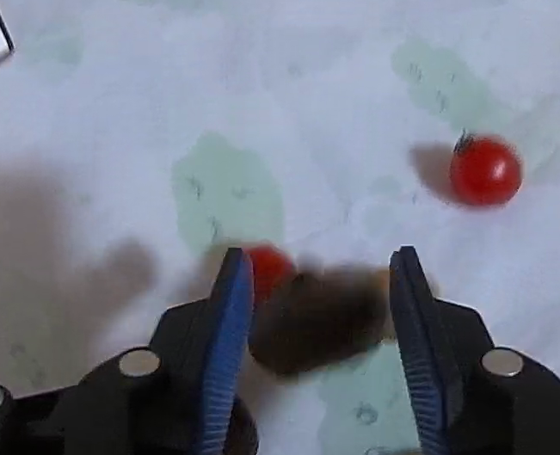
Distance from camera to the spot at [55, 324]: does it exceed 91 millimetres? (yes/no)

Yes.

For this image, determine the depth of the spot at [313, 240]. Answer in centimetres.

Maybe 20.0 centimetres.

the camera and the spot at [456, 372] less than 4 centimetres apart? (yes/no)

No.

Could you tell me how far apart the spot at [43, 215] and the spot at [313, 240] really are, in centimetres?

My estimate is 11.4 centimetres.

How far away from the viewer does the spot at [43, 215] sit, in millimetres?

It's about 211 millimetres away.

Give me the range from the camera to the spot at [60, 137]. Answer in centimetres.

Roughly 23.6 centimetres from the viewpoint.

